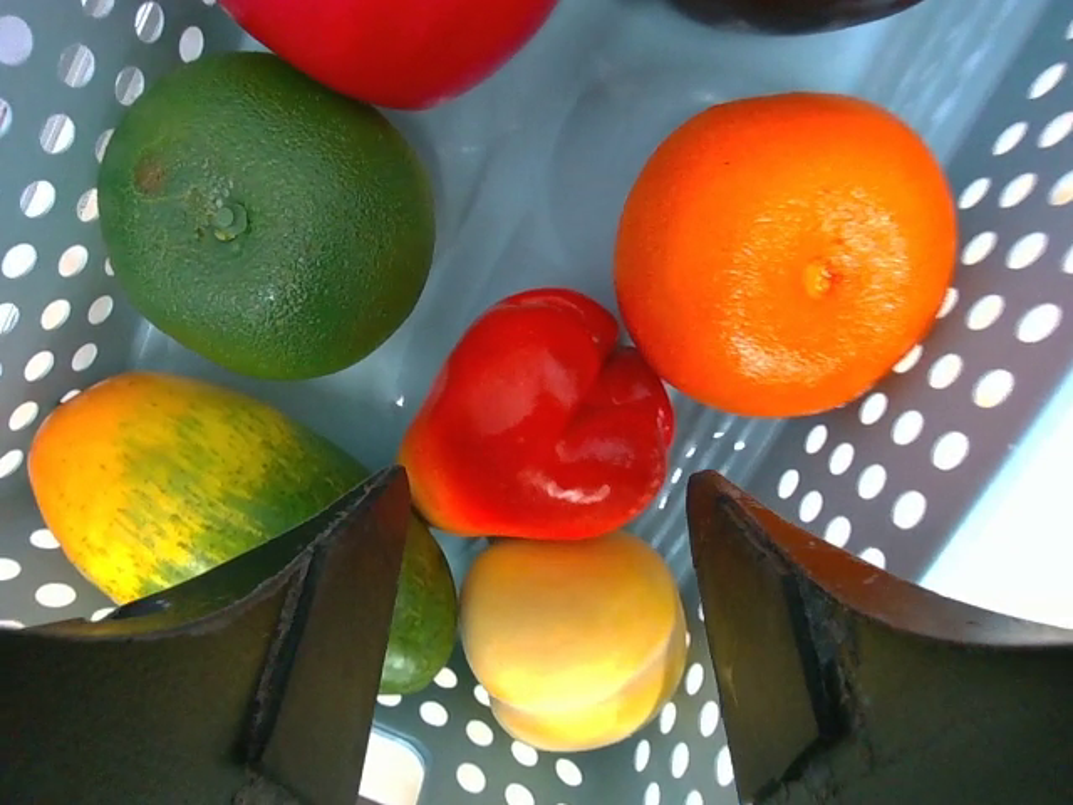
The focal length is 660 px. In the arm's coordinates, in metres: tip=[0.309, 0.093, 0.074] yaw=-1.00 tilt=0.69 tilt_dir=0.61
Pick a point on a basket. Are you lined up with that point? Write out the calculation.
Basket: at (917, 477)
Spot straight below the gripper: (549, 483)
Gap right in the picture ~ 0.078 m
Gap up in the picture ~ 0.006 m
Picture right, in the arm's axes = (cos(yaw), sin(yaw)) = (cos(-1.00), sin(-1.00)) = (0.540, -0.841)
Picture up, in the arm's axes = (-sin(yaw), cos(yaw)) = (0.841, 0.540)
Move = gap right * picture right + gap up * picture up = 0.078 * (0.540, -0.841) + 0.006 * (0.841, 0.540) = (0.047, -0.062) m
New position = tip + move = (0.309, 0.093) + (0.047, -0.062) = (0.356, 0.031) m
Distance to move = sqrt(0.047**2 + (-0.062)**2) = 0.078 m
Lined up (within 0.02 m)? 0.078 >= 0.02, so no
